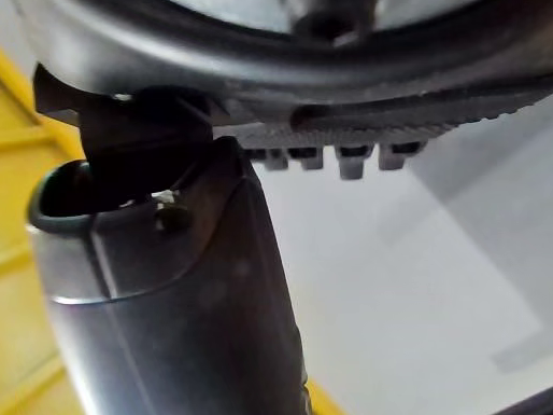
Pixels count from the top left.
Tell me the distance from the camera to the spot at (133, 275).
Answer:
approximately 2.2 inches
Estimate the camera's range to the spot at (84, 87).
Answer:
approximately 2.6 inches
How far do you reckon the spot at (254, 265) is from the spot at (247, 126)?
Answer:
approximately 1.2 inches
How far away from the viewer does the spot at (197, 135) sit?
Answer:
approximately 2.5 inches
